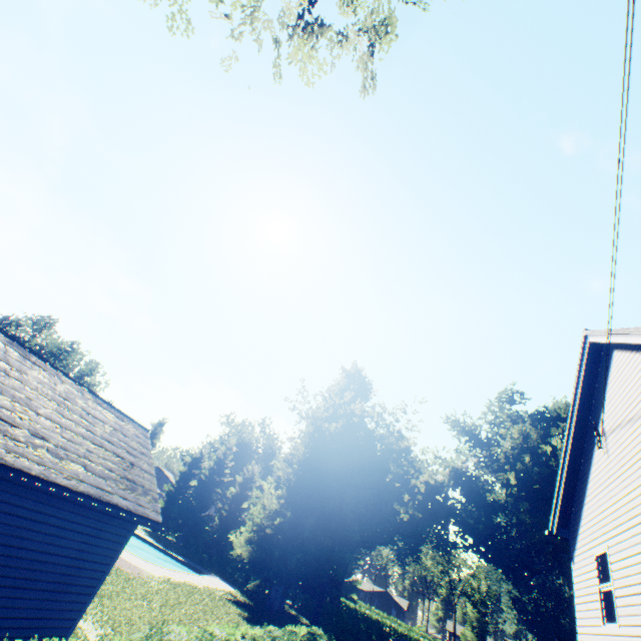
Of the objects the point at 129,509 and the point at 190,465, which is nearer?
the point at 129,509

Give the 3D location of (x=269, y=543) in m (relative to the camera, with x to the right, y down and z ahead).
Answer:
(-4.32, 19.05, 27.39)

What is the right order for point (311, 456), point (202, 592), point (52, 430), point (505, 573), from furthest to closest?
point (505, 573) > point (311, 456) > point (202, 592) > point (52, 430)

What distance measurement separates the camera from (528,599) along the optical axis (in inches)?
1768

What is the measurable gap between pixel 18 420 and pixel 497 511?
161 feet

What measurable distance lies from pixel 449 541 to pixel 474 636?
4255 cm

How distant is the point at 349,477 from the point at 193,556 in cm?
2279

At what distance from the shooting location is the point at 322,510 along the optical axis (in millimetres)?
29672

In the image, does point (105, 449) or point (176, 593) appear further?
point (176, 593)

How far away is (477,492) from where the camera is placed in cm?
4300

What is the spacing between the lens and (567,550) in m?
33.5

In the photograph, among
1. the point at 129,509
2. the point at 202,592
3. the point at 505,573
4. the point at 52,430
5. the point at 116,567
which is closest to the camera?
the point at 52,430

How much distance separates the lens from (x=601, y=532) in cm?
834

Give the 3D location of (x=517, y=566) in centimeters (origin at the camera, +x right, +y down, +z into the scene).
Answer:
(2353, 2939, 3831)

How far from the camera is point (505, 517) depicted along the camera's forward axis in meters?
42.4

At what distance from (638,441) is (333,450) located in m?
25.4

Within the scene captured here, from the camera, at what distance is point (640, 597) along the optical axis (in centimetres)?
641

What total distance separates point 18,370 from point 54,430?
1.75 m

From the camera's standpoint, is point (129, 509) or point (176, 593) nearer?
point (129, 509)

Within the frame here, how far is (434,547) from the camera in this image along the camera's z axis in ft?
154

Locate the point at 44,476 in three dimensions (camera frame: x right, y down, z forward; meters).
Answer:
(-5.99, 3.38, 6.96)

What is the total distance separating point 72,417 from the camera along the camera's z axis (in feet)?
29.0

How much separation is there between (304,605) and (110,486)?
3876 centimetres
